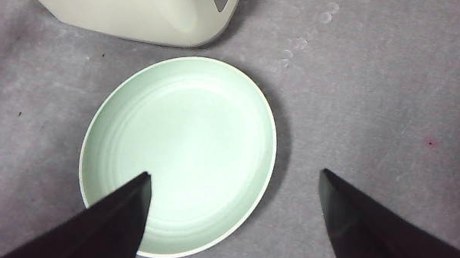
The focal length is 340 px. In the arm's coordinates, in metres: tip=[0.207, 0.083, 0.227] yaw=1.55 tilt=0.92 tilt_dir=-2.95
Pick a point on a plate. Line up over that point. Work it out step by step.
Plate: at (184, 138)
Going straight down, the gripper lands at: (296, 249)
Offset right in the image ≈ -0.106 m
Offset up in the image ≈ 0.108 m
Image right, in the arm's axes = (cos(yaw), sin(yaw)) = (cos(1.55), sin(1.55)) = (0.021, 1.000)
Image up, in the arm's axes = (-sin(yaw), cos(yaw)) = (-1.000, 0.021)
Move = offset right · image right + offset up · image up = -0.106 · (0.021, 1.000) + 0.108 · (-1.000, 0.021) = (-0.110, -0.104) m
Goal = tip + move = (0.207, 0.083) + (-0.110, -0.104) = (0.097, -0.021) m
Length of the move = √((-0.110)² + (-0.104)²) = 0.151 m
Lined up before moving (within 0.02 m)? 0.151 ≥ 0.02, so no
